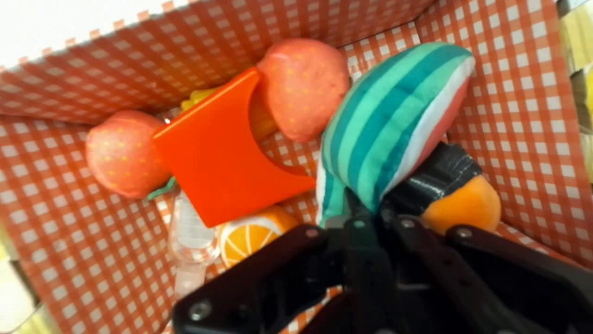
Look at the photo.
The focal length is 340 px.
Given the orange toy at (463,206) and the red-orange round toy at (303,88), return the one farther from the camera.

the red-orange round toy

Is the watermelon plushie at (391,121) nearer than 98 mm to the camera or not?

no

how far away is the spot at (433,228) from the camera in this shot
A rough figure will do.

148 mm

